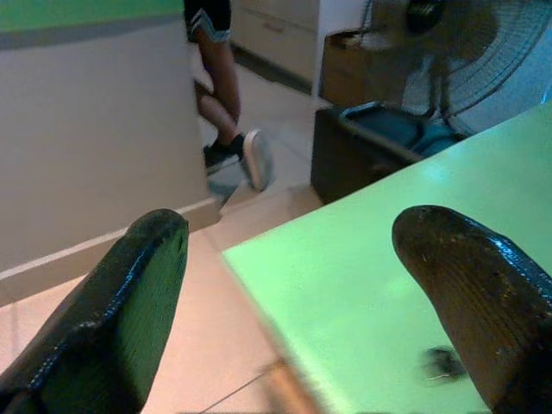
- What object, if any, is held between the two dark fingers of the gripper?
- The gripper is not holding anything between its fingers.
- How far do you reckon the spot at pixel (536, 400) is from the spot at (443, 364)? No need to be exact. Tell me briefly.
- Around 18 cm, point to point.
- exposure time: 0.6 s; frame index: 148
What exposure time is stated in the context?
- 0.6 s
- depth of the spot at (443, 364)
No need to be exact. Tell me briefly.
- Roughly 22 cm from the viewpoint.
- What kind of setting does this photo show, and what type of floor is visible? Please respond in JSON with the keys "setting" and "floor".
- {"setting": "indoor room", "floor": "light-coloured tiles"}
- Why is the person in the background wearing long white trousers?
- The person is not wearing long white trousers, but dark shorts with light trim.
